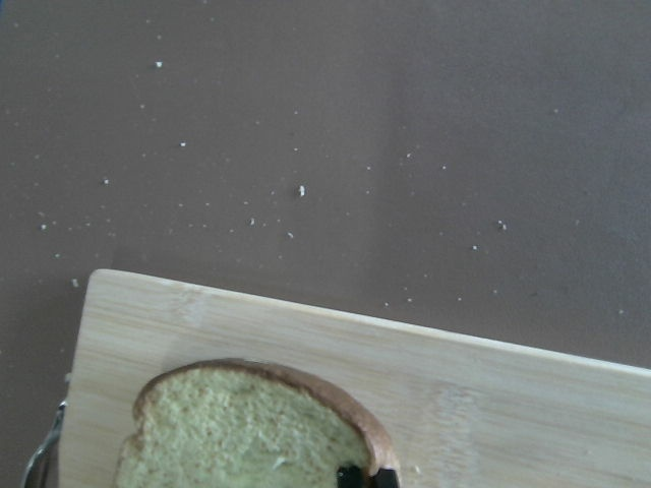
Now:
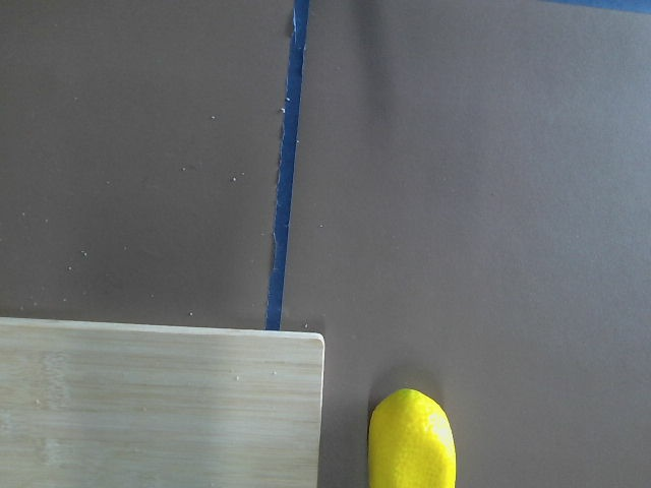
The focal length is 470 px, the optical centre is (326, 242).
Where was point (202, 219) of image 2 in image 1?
out of view
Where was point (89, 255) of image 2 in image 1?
[514, 227]
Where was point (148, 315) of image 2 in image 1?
[615, 345]
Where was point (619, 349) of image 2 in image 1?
out of view
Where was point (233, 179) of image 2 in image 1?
out of view
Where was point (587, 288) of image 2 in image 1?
out of view
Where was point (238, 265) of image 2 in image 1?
out of view
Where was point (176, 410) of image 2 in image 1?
out of view
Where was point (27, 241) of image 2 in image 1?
[413, 196]
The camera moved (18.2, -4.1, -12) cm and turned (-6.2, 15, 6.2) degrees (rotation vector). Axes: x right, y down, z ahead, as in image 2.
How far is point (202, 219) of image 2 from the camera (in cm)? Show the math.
In image 1: out of view, so can't triangulate
Depth ≈ 31.8 cm
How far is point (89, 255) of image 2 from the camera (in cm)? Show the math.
In image 1: (514, 227)
Lens distortion: small
Corrected for the turn = (514, 227) rotated by (6.2, -15, -6.2) degrees = (378, 165)
Disparity in x = 378 - 89 = 289 px
Pixels from centre = 378 - 326 = 52 px
Depth = (focal length * move right - pixels from centre * move ahead) / disparity = (470 * 18.2 - 52 * (-12)) / 289 = (8554 - (-624)) / 289 = 9178 / 289 = 31.8 cm
